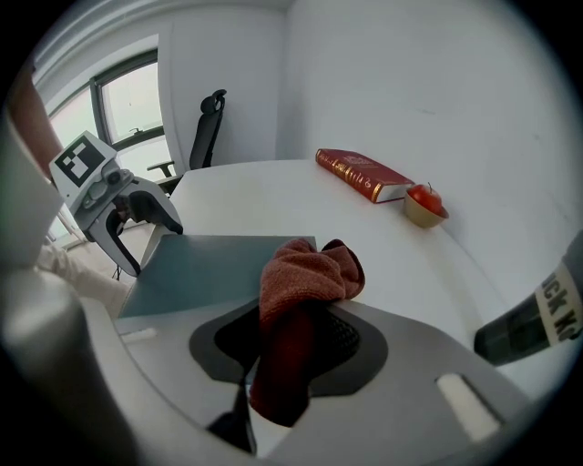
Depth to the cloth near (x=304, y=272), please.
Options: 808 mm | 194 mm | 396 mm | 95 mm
95 mm
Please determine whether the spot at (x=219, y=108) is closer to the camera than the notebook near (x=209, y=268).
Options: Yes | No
No
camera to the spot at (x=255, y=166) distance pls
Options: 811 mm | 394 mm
394 mm
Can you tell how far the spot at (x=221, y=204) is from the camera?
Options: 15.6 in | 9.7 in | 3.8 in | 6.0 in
9.7 in
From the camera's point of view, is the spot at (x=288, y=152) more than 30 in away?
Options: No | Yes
Yes
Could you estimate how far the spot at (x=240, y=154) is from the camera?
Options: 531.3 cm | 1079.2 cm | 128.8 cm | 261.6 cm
128.8 cm
